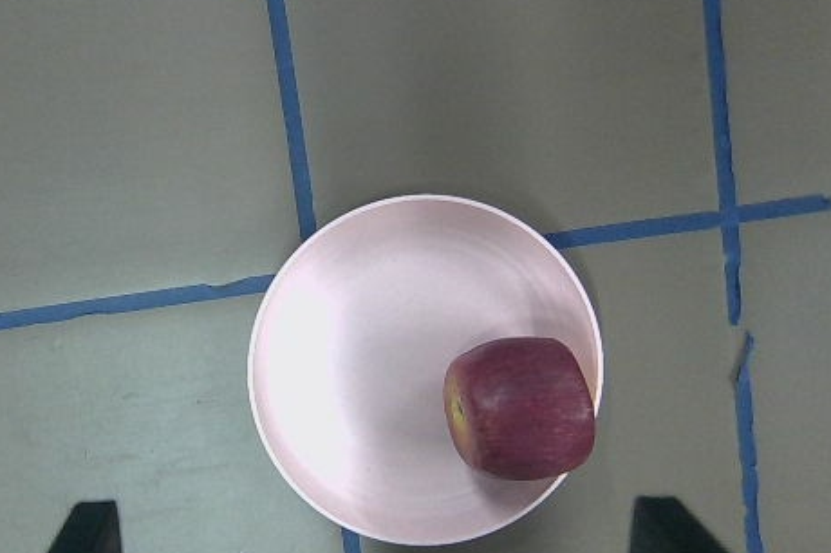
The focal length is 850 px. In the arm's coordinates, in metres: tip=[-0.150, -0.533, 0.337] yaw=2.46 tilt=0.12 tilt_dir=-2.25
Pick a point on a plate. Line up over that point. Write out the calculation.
Plate: at (353, 374)
Where the gripper would land: (347, 331)
Gap right in the picture ≈ 0.003 m
Gap up in the picture ≈ -0.026 m
Picture right, in the arm's axes = (cos(yaw), sin(yaw)) = (cos(2.46), sin(2.46)) = (-0.777, 0.630)
Picture up, in the arm's axes = (-sin(yaw), cos(yaw)) = (-0.630, -0.777)
Move = gap right × picture right + gap up × picture up = 0.003 × (-0.777, 0.630) + (-0.026) × (-0.630, -0.777) = (0.014, 0.022) m
Target = tip + move = (-0.150, -0.533) + (0.014, 0.022) = (-0.136, -0.511) m
Distance to move = √(0.014² + 0.022²) = 0.026 m
Lined up already (within 0.02 m)? 0.026 ≥ 0.02, so no
